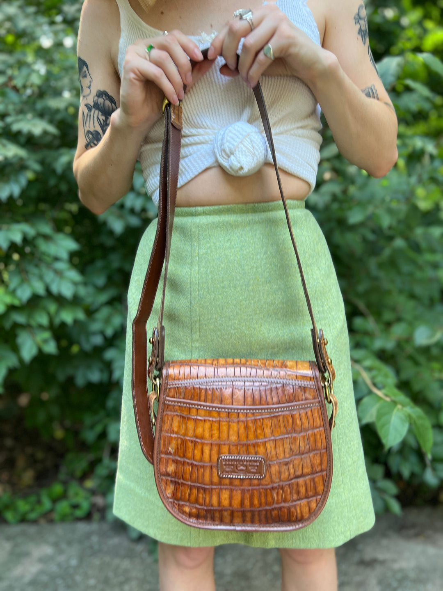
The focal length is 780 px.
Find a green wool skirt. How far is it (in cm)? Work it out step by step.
Position in the image: (245, 323)
Endpoints: (236, 205), (257, 545)
Span in pixels = sqrt((257 - 236)**2 + (545 - 205)**2) = 341 px
True span ~ 55.3 cm
Distance = focal length * true span / span in pixels = 780 * 55.3 / 341 = 126.5 cm
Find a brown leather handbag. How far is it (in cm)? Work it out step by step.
Position in the image: (228, 406)
Endpoints: (164, 105), (263, 530)
Span in pixels = sqrt((263 - 164)**2 + (530 - 105)**2) = 436 px
True span ~ 65.0 cm
Distance = focal length * true span / span in pixels = 780 * 65.0 / 436 = 116.3 cm
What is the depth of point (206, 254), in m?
1.257
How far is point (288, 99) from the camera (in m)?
1.250
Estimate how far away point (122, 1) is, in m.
1.274
